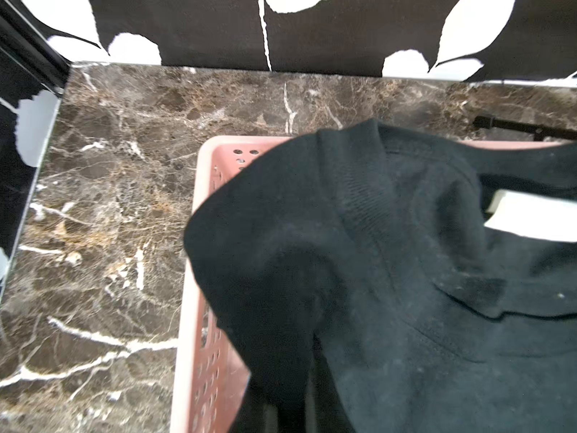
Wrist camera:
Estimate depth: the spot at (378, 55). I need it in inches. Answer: About 12 in.
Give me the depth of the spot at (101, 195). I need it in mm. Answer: About 277 mm.
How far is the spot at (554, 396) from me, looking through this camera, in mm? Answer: It's roughly 140 mm from the lens.
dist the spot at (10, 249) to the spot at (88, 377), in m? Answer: ~0.19 m
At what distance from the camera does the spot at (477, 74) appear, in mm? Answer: Approximately 334 mm.
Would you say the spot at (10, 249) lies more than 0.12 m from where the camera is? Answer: yes
